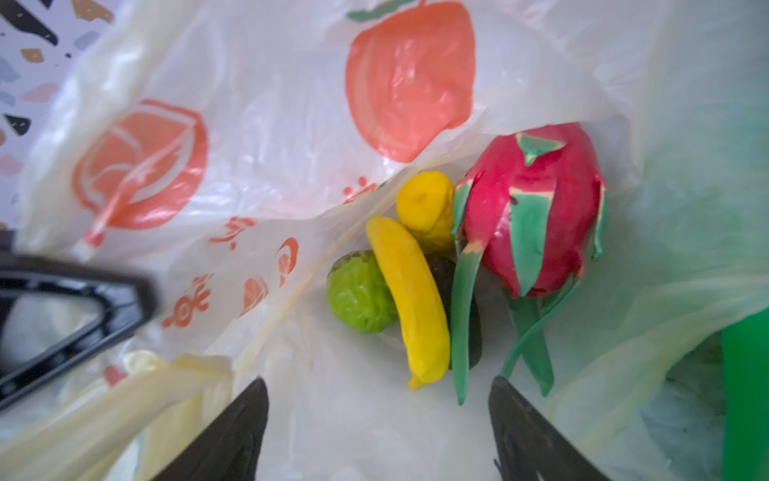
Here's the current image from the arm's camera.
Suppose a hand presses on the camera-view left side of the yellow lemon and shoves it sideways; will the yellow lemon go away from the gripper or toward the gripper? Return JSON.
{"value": "away from the gripper"}

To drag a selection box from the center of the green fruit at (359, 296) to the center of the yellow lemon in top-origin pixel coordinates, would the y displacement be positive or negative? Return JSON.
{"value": "negative"}

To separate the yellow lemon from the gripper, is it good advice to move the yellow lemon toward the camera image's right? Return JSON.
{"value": "yes"}

